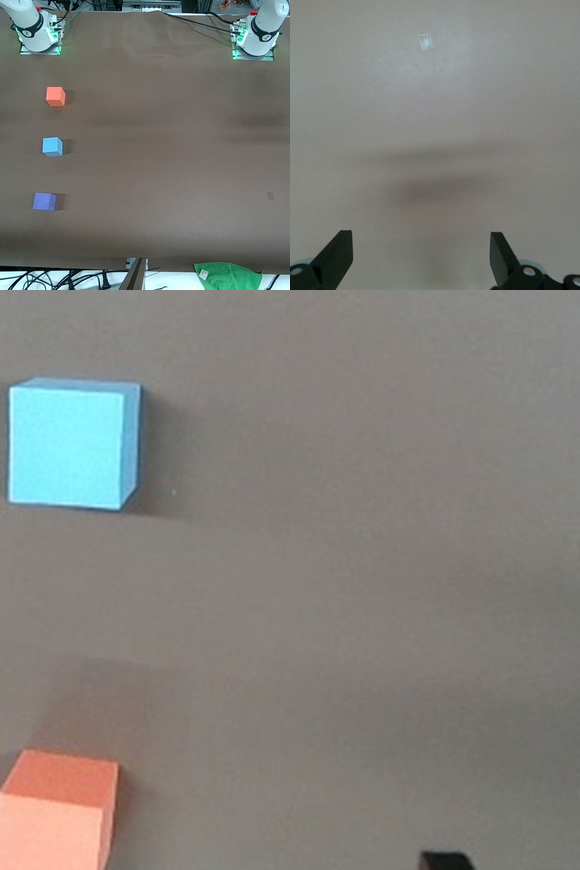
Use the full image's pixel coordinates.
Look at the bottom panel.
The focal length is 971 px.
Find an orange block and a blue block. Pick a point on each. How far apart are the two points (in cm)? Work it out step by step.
Orange block: pixel (56, 828), depth ≈ 55.4 cm
Blue block: pixel (71, 446), depth ≈ 49.3 cm
Difference across the image ≈ 21.5 cm
Depth difference = 55.4 - 49.3 = 6.1 cm
Total distance = sqrt(difference across the image^2 + depth difference^2) = sqrt(21.5^2 + 6.1^2) = 22.3 cm
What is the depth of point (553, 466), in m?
0.544
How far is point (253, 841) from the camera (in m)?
0.607
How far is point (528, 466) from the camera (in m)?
0.545
